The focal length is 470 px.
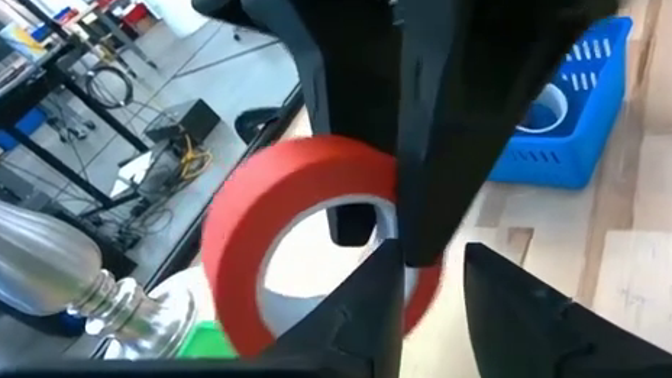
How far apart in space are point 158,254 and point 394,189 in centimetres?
233.1

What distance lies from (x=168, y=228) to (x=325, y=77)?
2401 mm

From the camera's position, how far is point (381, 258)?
96mm

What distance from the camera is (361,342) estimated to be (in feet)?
0.208

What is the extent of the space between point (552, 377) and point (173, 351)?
351 millimetres

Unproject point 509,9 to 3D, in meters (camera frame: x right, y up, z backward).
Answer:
(0.039, 0.040, -0.101)

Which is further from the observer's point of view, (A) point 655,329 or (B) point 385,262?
(A) point 655,329

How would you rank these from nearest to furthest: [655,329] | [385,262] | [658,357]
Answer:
[658,357] < [385,262] < [655,329]

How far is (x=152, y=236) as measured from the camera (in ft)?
7.978

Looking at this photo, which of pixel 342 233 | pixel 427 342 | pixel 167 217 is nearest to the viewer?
pixel 342 233

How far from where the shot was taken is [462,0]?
0.086 meters

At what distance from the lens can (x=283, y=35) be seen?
14.1 cm

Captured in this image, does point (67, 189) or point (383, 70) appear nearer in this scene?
point (383, 70)

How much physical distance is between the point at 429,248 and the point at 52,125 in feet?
12.810

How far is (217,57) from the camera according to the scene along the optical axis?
399.9cm

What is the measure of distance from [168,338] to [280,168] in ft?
1.016

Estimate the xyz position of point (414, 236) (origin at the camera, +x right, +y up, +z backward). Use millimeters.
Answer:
(18, -11, -107)

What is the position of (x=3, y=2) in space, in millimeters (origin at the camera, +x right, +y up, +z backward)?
(-1702, 967, -2596)

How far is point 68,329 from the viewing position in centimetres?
213.4

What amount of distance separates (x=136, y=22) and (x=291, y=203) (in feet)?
15.680

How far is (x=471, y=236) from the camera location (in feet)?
1.019

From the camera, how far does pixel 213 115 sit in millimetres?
3000

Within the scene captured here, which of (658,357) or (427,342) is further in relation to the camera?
(427,342)
